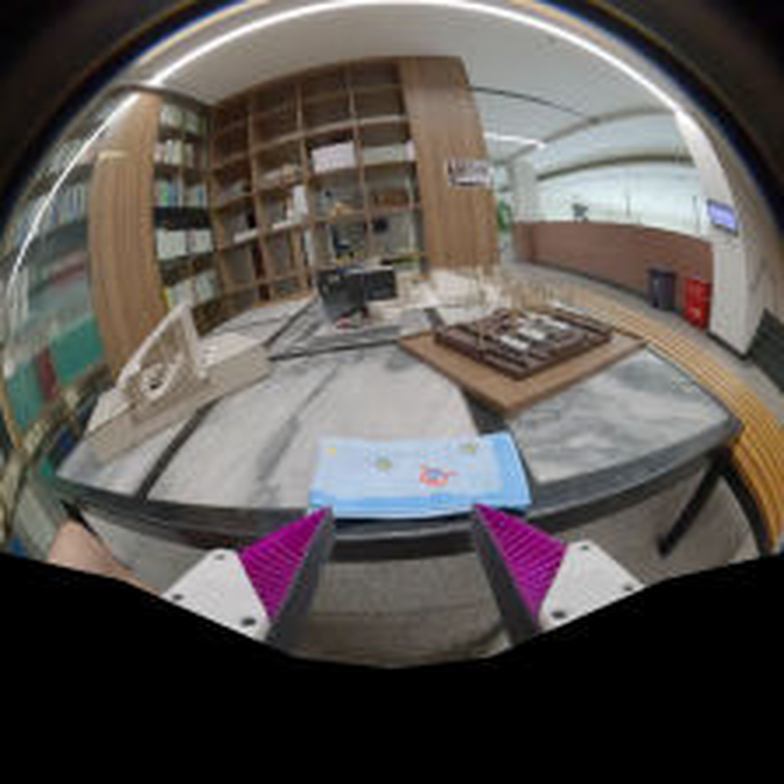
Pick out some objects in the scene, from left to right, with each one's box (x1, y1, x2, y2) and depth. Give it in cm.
- white architectural model: [84, 301, 270, 462], 57.1 cm
- light blue folded cloth: [308, 434, 532, 518], 35.3 cm
- black box: [318, 266, 368, 322], 104.5 cm
- black box: [360, 266, 396, 301], 90.3 cm
- brown architectural model: [434, 270, 612, 382], 62.9 cm

